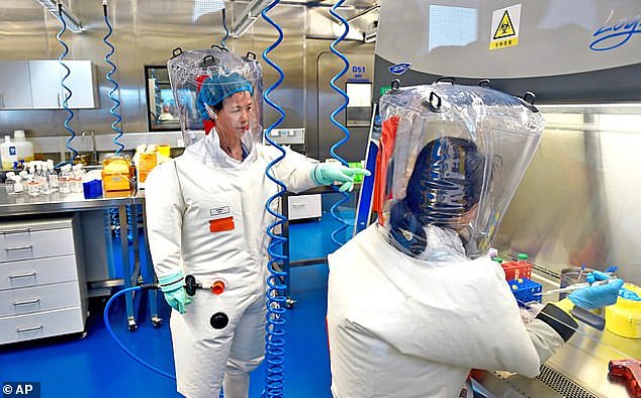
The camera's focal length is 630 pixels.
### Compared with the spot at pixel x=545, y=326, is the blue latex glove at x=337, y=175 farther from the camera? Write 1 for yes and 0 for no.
1

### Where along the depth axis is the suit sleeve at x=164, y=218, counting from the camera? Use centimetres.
213.7 centimetres

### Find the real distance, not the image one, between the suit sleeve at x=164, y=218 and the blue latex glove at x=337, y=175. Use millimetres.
610 millimetres

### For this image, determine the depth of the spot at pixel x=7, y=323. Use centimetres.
310.9 centimetres

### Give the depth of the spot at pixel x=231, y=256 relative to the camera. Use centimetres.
221.5 centimetres

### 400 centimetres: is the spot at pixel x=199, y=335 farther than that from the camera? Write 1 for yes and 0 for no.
0

